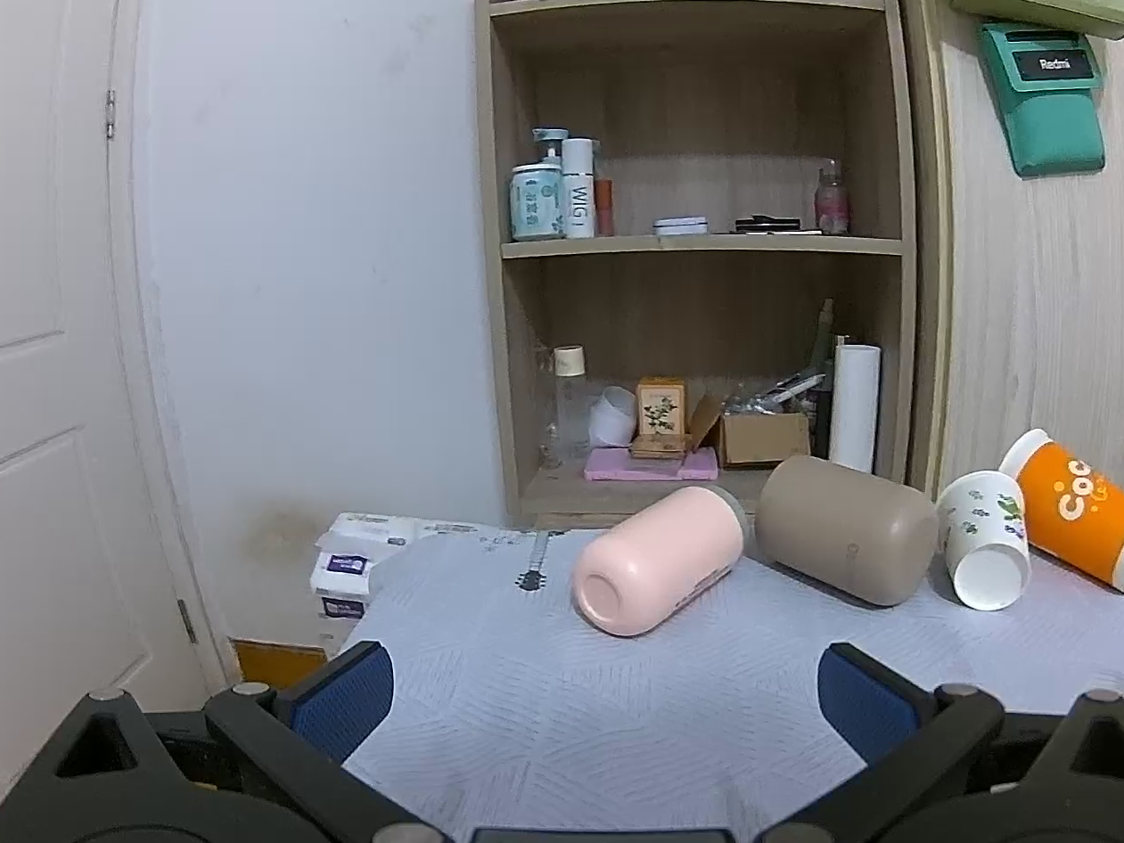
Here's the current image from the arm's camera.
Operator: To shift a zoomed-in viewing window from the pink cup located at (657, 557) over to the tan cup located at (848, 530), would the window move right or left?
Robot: Right.
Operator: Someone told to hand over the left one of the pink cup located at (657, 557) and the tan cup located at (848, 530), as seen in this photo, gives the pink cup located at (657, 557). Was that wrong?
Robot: No.
